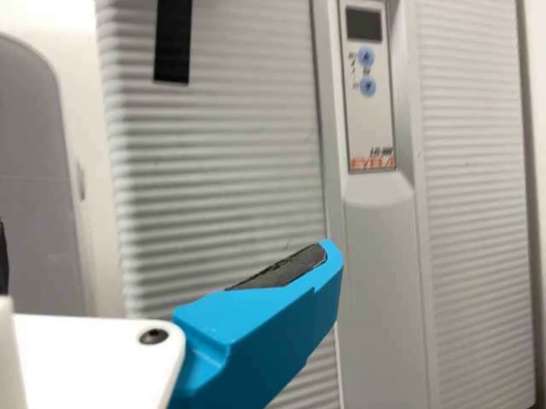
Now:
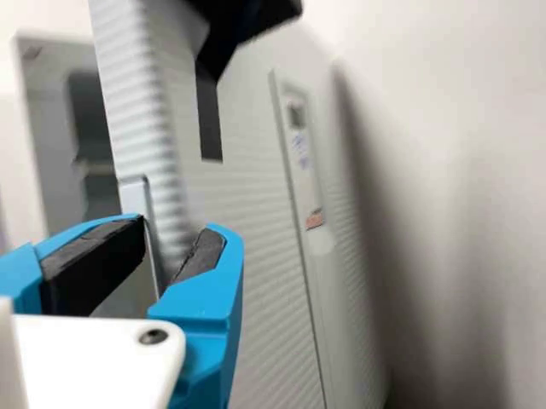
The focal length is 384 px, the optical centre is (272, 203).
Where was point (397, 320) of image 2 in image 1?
out of view
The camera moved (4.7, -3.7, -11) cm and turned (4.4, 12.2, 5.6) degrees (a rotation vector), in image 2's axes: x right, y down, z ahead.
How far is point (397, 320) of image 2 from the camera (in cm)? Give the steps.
Same point in image 1: out of view, so can't triangulate
Estimated depth ≈ 39.7 cm
